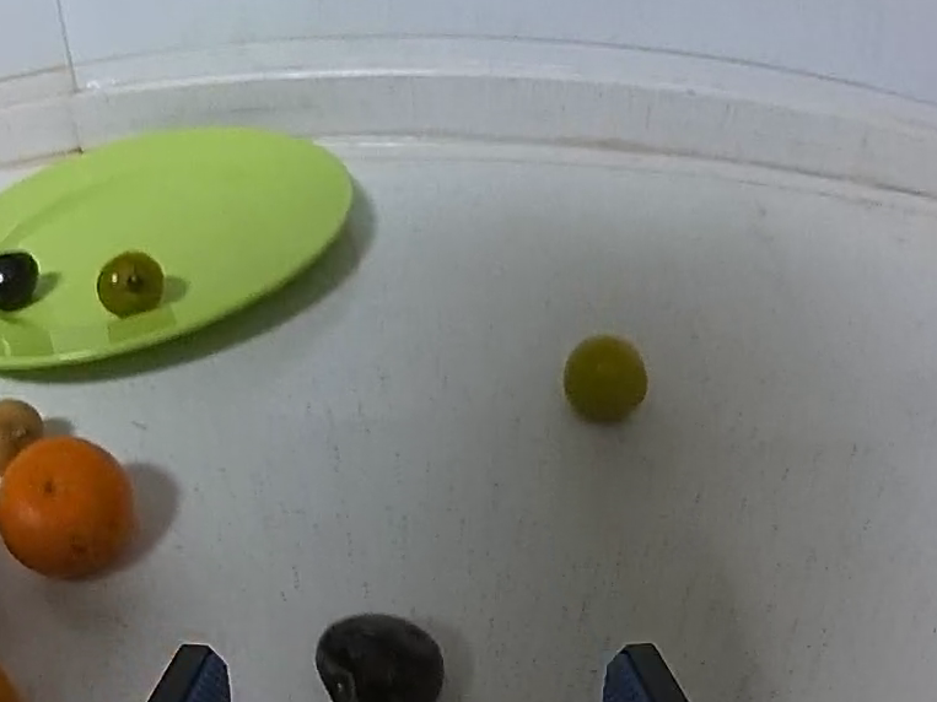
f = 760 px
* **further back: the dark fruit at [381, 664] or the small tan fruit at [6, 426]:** The small tan fruit
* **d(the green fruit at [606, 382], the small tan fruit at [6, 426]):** 19.9 centimetres
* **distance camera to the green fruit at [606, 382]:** 23.9 centimetres
